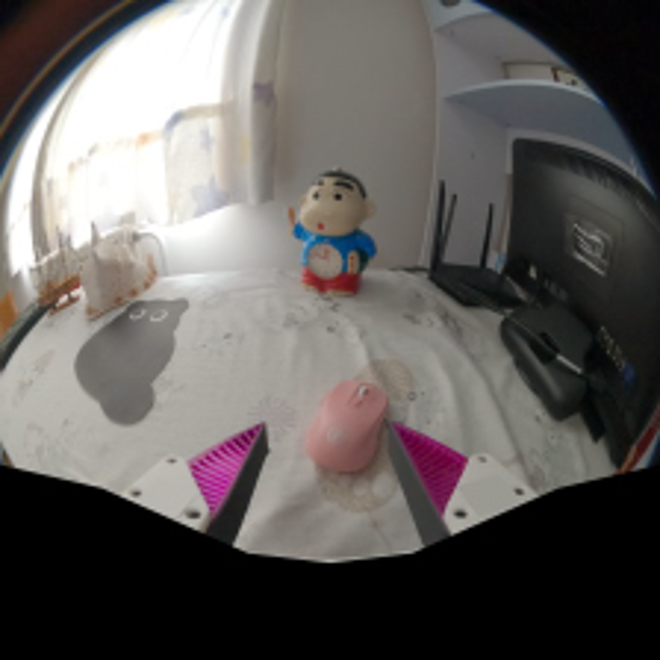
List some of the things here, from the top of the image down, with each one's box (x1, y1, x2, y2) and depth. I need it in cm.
cartoon boy figurine: [289, 168, 377, 295]; 36.7 cm
gray bear-shaped mat: [74, 298, 189, 424]; 27.9 cm
pink computer mouse: [306, 380, 389, 471]; 21.0 cm

